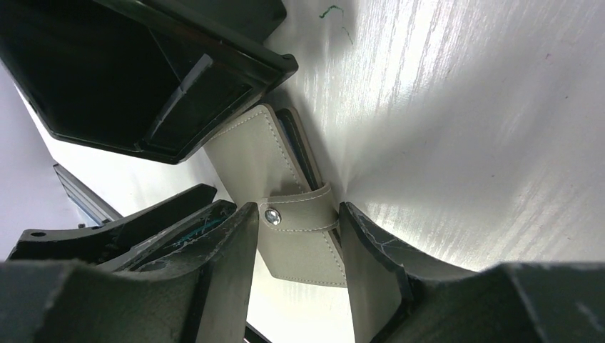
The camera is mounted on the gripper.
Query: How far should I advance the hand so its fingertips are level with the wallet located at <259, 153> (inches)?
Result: 1.0 in
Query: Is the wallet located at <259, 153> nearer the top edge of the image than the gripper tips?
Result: yes
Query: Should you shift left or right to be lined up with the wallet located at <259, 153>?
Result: left
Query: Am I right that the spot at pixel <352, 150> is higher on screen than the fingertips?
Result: yes
